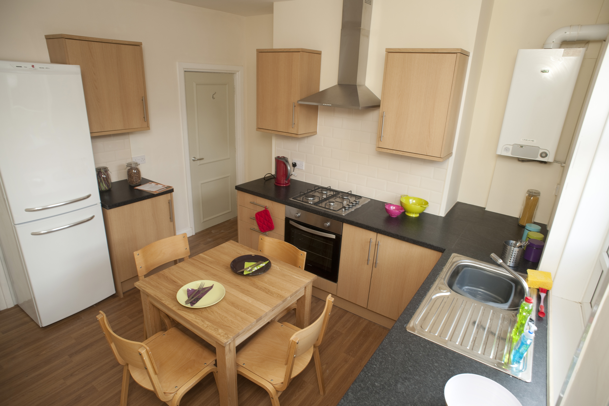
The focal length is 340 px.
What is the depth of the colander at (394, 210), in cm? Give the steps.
Edges: (384, 207), (404, 210)
Real size ~ 17.0 cm
Size in pixels = sqrt((404 - 384)**2 + (210 - 207)**2) = 20 px
Depth = focal length * real size / size in pixels = 340 * 17.0 / 20 = 289.0 cm
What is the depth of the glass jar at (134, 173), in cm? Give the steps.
Edges: (132, 161), (135, 186)
Real size ~ 25.4 cm
Size in pixels = sqrt((135 - 132)**2 + (186 - 161)**2) = 25 px
Depth = focal length * real size / size in pixels = 340 * 25.4 / 25 = 345.4 cm
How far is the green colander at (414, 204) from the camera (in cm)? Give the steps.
Edges: (401, 205), (428, 205)
Real size ~ 23.4 cm
Size in pixels = 428 - 401 = 27 px
Depth = focal length * real size / size in pixels = 340 * 23.4 / 27 = 294.7 cm
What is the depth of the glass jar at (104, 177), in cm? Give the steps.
Edges: (101, 166), (105, 190)
Real size ~ 23.0 cm
Size in pixels = sqrt((105 - 101)**2 + (190 - 166)**2) = 24 px
Depth = focal length * real size / size in pixels = 340 * 23.0 / 24 = 325.8 cm
